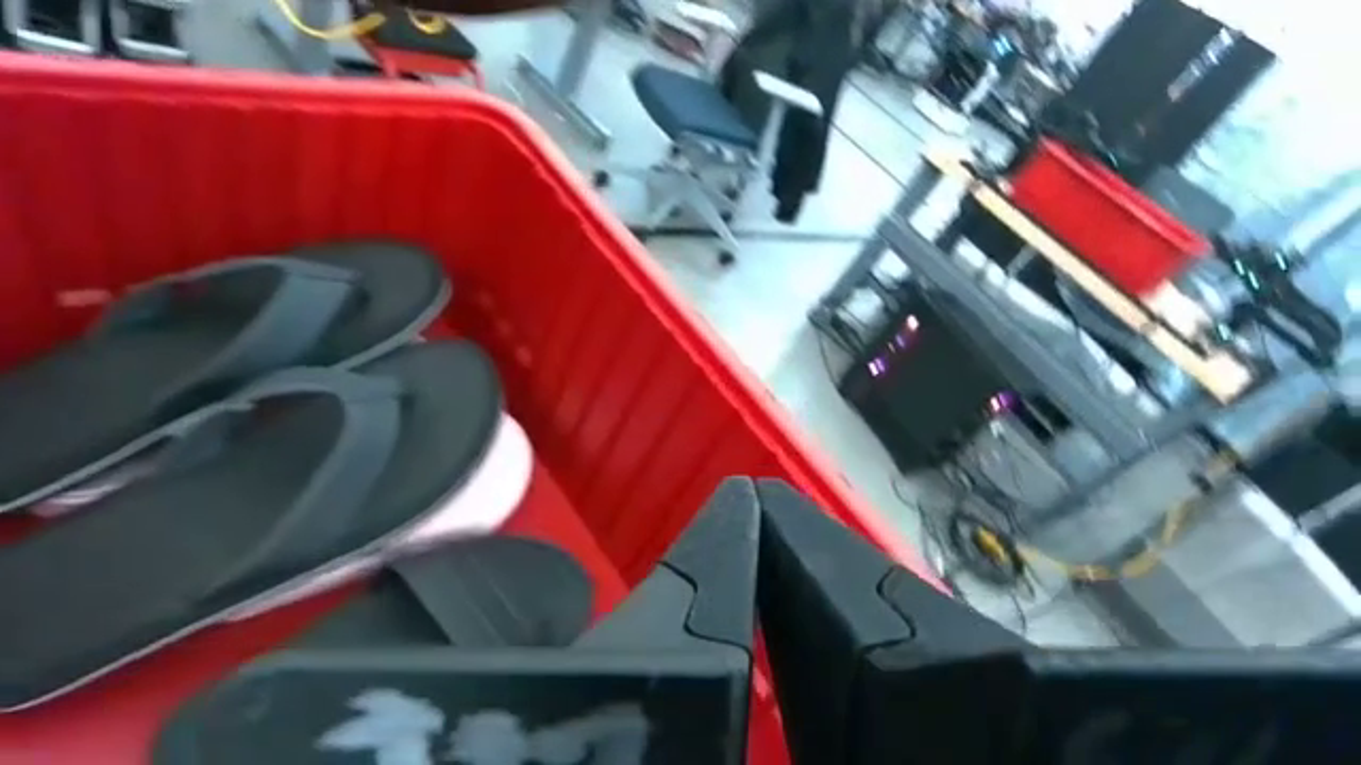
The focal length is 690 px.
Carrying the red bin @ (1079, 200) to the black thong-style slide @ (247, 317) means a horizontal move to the left in the frame.
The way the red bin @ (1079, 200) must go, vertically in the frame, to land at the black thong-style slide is down.
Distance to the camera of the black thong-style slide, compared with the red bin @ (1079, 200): closer.
